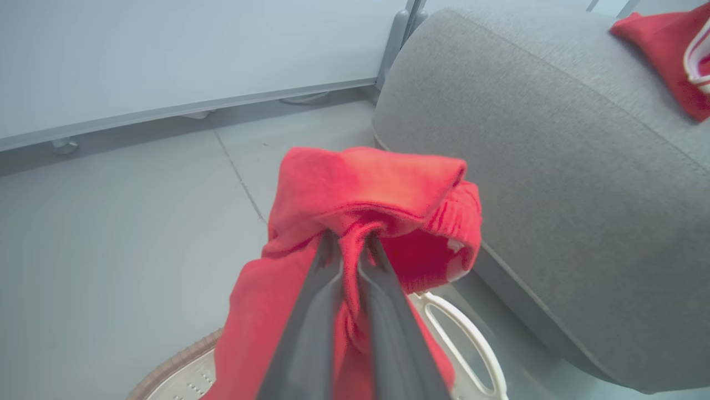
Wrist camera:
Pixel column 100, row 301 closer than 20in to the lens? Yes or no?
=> Yes
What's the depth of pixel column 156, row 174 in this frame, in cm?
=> 48.0cm or so.
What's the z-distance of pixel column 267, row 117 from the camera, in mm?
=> I'd estimate 652mm.
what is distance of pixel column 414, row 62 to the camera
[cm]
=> Looks like 38.8cm.
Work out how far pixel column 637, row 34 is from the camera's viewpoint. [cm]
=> Estimated at 28.5cm.
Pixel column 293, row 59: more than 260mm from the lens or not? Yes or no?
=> Yes
